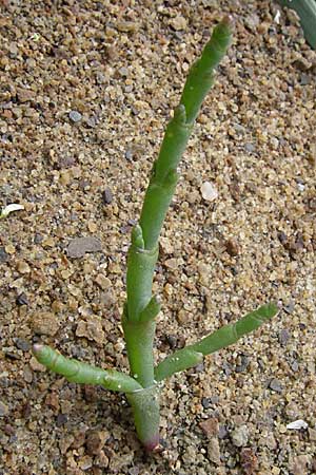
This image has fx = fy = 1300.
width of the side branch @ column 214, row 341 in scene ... 0.3 centimetres
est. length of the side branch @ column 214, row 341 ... 2.3 centimetres
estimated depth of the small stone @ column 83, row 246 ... 25.2 centimetres
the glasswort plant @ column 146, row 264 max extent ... 7.0 centimetres
